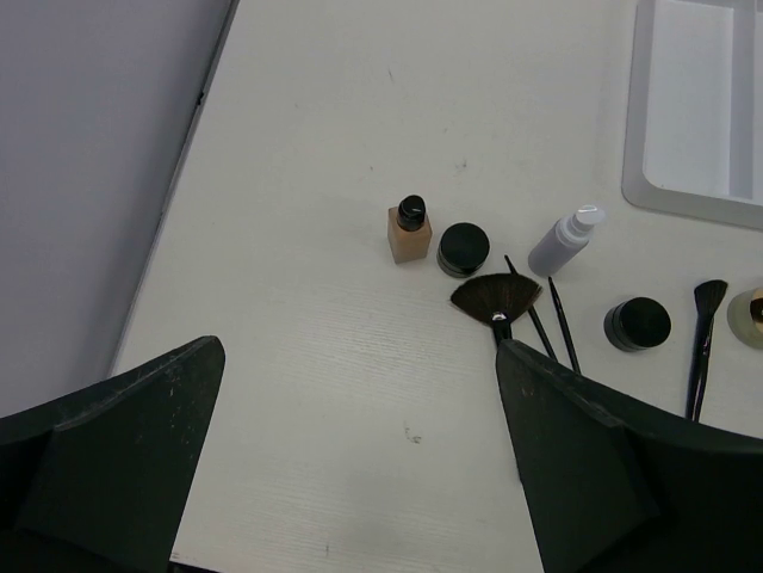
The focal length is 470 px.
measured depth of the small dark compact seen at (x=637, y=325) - 396 millimetres
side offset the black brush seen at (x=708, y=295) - 308 millimetres right
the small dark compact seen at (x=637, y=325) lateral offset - 228 millimetres right
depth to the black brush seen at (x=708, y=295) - 421 millimetres
